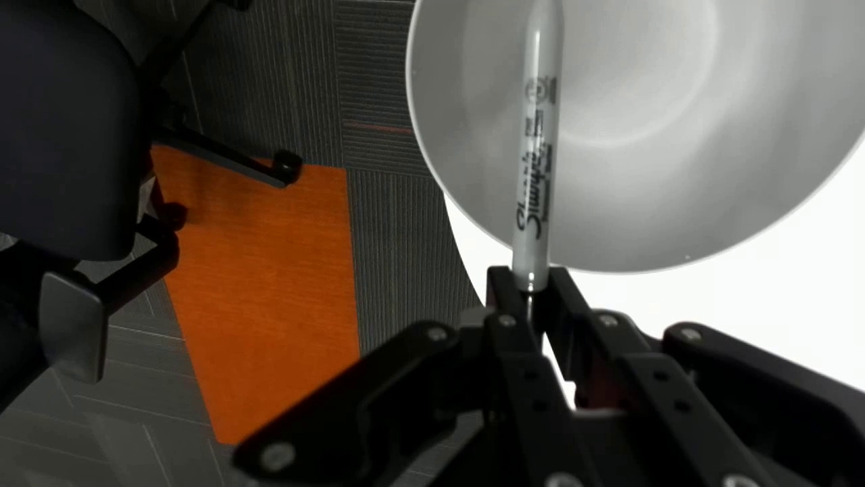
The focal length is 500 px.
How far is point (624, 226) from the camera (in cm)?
24.6
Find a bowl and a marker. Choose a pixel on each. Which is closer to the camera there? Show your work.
Bowl: pixel (676, 229), depth ≈ 23.3 cm
Marker: pixel (535, 148), depth ≈ 15.0 cm
Comparison: 15.0 < 23.3
Closer to the camera: marker
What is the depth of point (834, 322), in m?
0.30
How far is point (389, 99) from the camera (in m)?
1.04
